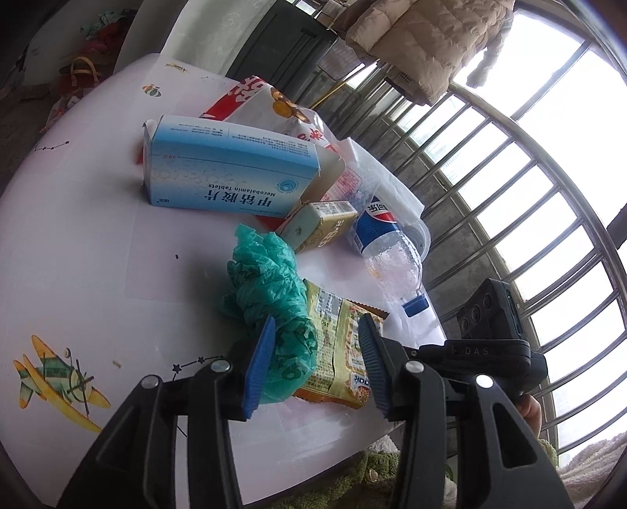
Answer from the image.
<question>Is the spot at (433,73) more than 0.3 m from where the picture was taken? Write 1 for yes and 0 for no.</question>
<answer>1</answer>
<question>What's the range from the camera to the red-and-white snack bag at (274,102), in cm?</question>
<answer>roughly 23.8 cm</answer>
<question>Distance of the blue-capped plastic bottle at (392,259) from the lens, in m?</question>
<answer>roughly 0.278 m</answer>
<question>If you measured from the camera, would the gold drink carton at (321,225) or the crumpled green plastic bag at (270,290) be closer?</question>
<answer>the crumpled green plastic bag</answer>
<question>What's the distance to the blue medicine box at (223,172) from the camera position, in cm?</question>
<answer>roughly 16.6 cm</answer>
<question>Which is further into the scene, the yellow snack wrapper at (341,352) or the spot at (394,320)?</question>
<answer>the spot at (394,320)</answer>
